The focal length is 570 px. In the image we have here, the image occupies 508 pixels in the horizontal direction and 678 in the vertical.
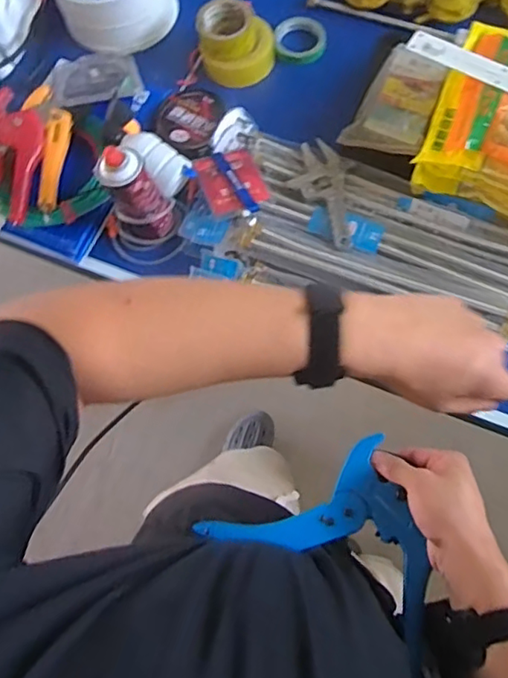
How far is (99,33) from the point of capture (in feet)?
3.333

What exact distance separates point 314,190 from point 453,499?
1.715 feet

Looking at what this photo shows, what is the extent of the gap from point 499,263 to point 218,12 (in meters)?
0.625

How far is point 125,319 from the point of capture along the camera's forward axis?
0.363 meters

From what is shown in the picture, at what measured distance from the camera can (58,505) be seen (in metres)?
1.624

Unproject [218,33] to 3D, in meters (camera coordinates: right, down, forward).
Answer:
(-0.061, -0.522, 0.939)

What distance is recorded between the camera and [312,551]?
1.772 ft

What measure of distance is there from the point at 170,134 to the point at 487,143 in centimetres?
49.7

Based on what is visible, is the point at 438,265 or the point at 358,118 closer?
the point at 438,265

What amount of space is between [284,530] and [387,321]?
26.5 cm

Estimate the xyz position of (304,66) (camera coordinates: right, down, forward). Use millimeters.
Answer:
(92, -496, 1000)

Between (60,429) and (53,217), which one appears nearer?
(60,429)

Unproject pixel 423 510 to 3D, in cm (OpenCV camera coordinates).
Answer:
(15.2, 15.1, 52.2)

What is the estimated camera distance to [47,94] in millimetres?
943

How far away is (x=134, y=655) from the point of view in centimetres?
30.5

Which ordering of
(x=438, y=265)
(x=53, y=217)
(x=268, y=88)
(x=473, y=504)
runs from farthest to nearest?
(x=268, y=88) → (x=53, y=217) → (x=438, y=265) → (x=473, y=504)

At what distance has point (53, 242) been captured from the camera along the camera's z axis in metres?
0.906

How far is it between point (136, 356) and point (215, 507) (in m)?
0.328

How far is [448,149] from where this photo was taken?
751 millimetres

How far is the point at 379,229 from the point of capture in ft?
2.771

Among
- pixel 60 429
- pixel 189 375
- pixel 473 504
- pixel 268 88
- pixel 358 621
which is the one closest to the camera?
pixel 60 429

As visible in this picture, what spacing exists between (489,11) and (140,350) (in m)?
0.966
